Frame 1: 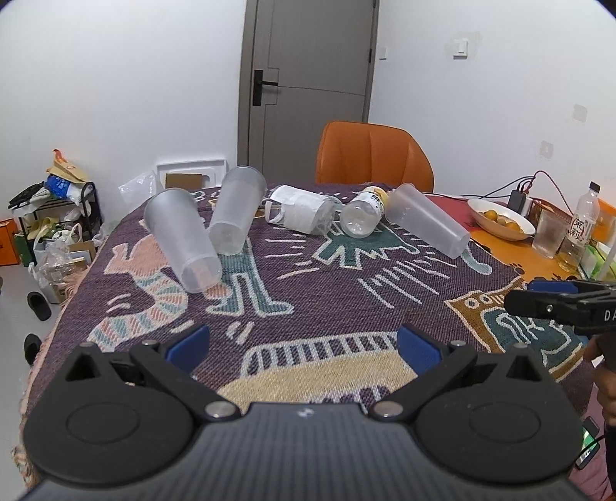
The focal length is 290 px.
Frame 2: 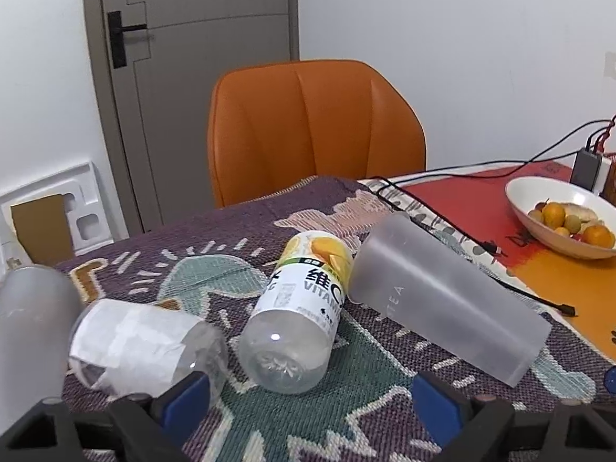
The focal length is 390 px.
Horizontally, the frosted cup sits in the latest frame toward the right.
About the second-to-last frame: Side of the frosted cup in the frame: left.
